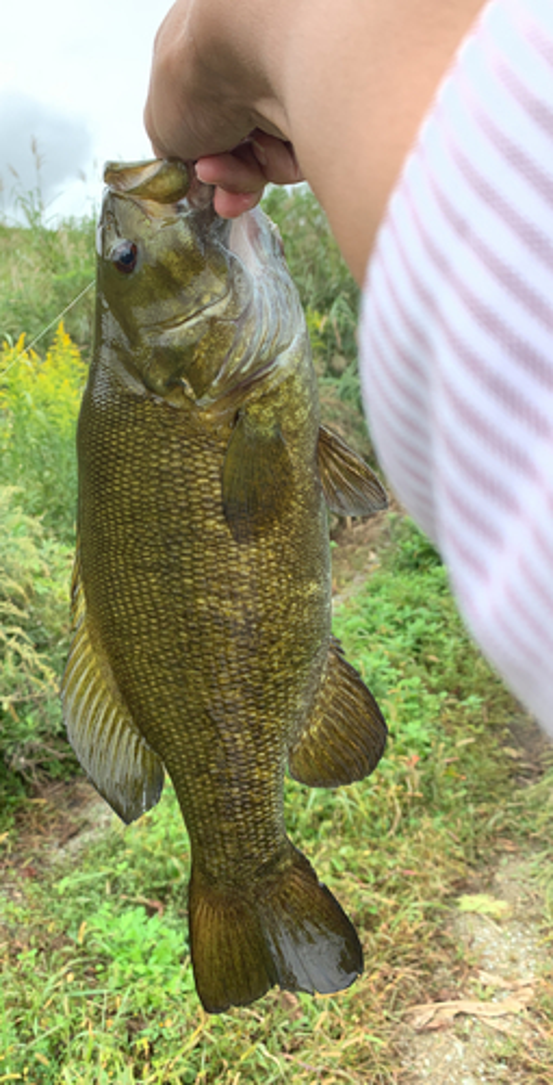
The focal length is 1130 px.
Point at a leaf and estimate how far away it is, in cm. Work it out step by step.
Location: (467, 1007)
Endpoints: (410, 1020), (532, 999)
Apparent size = √((532 − 410)² + (1020 − 999)²) = 124 px
True size ≈ 16.0 cm
Distance = focal length × true size ÷ apparent size = 1130 × 16.0 ÷ 124 = 145.8 cm
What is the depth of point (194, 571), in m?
0.792
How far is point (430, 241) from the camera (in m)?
0.467
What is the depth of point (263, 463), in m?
0.774
